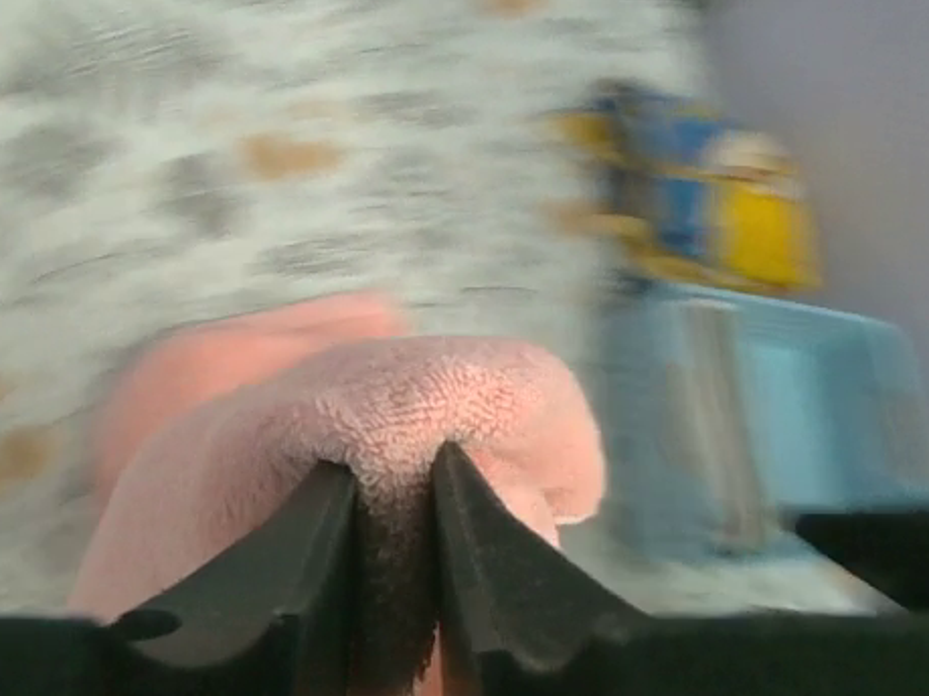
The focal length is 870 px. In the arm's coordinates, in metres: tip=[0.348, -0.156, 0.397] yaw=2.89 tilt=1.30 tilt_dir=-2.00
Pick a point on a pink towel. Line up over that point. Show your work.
Pink towel: at (308, 415)
Spot straight below the gripper: (395, 458)
Offset right in the picture ≈ -0.022 m
Offset up in the picture ≈ 0.002 m
Picture right, in the arm's axes = (cos(yaw), sin(yaw)) = (cos(2.89), sin(2.89)) = (-0.969, 0.249)
Picture up, in the arm's axes = (-sin(yaw), cos(yaw)) = (-0.249, -0.969)
Move = offset right · picture right + offset up · picture up = -0.022 · (-0.969, 0.249) + 0.002 · (-0.249, -0.969) = (0.021, -0.007) m
New position = tip + move = (0.348, -0.156) + (0.021, -0.007) = (0.369, -0.163) m
Length of the move = √(0.021² + (-0.007)²) = 0.022 m
Lined up to begin with (within 0.02 m)? 0.022 ≥ 0.02, so no
